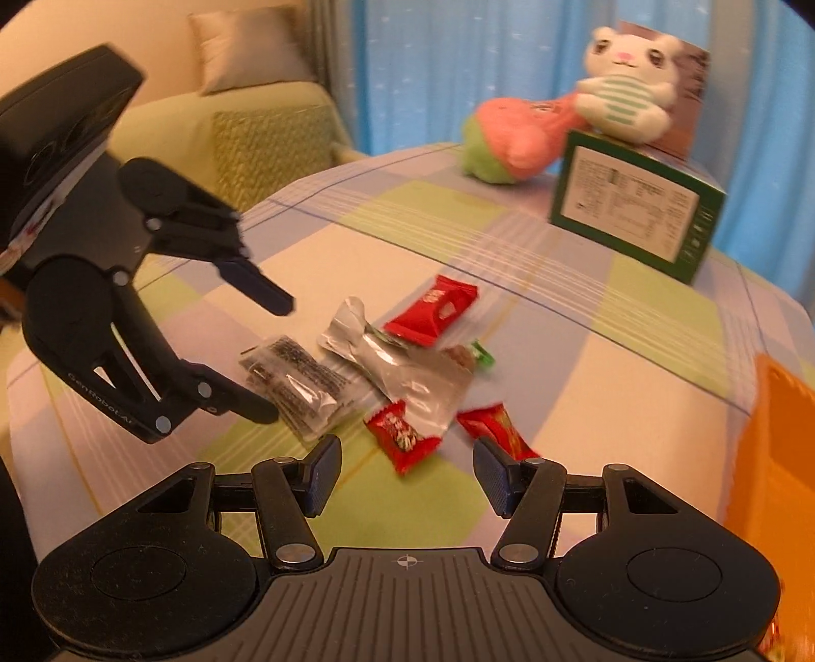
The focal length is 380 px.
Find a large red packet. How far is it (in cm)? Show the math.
Location: (433, 311)
Edge pixels: (419, 297), (447, 328)
Span in pixels = √((447 - 419)² + (328 - 297)²) = 42 px
Actual span ≈ 3.0 cm
Distance from the camera = focal length × actual span / span in pixels = 380 × 3.0 / 42 = 27.1 cm
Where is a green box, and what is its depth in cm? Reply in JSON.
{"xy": [637, 214], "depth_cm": 36.6}
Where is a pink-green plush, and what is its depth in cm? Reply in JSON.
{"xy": [510, 143], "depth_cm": 45.3}
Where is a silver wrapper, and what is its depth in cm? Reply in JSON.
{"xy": [403, 367], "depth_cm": 23.3}
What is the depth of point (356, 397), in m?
0.242
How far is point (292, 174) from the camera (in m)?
1.101
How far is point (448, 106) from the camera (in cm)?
93.9
